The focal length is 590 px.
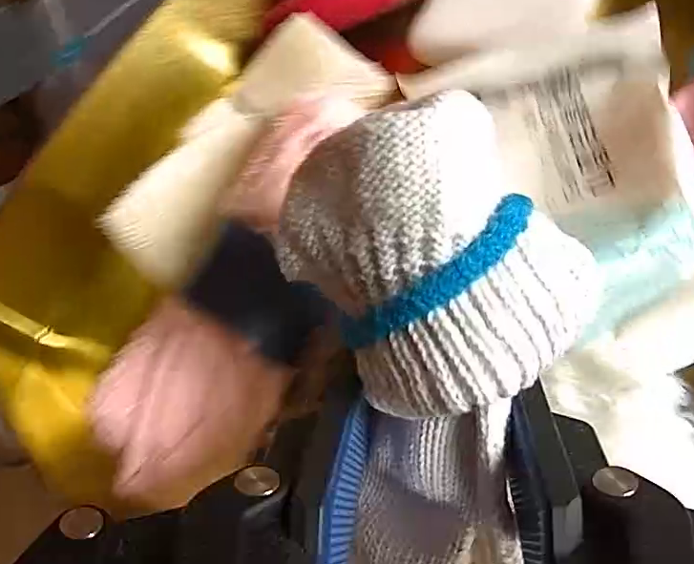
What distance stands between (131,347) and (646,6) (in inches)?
8.32

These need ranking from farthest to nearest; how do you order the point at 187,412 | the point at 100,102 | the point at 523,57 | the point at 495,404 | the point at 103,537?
1. the point at 100,102
2. the point at 523,57
3. the point at 187,412
4. the point at 495,404
5. the point at 103,537

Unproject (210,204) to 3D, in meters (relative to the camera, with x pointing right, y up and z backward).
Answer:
(-0.043, 0.023, -0.177)

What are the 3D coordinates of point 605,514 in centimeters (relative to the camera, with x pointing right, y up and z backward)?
(3.5, -3.4, -7.3)

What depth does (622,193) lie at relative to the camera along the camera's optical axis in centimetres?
11.9

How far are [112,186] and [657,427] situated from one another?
200mm

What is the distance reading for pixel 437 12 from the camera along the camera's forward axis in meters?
0.184

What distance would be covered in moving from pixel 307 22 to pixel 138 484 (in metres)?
0.150

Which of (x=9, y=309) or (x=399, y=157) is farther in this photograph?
(x=9, y=309)

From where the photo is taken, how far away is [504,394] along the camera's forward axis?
0.091 meters

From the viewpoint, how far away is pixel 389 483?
0.350ft

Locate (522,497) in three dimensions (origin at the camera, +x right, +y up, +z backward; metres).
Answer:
(0.027, -0.035, -0.086)

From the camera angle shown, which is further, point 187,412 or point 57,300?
point 57,300

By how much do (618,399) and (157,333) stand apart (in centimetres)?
11.0

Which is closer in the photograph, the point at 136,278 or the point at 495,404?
the point at 495,404

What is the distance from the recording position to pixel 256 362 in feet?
0.473

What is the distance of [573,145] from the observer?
0.441 ft

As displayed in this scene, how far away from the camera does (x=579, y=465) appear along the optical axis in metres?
0.083

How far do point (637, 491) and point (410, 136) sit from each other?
0.211 feet

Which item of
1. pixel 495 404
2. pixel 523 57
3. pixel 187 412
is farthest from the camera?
pixel 523 57

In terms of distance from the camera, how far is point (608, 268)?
11.6 cm

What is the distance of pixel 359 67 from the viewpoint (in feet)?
0.612

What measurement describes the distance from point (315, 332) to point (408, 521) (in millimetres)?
59
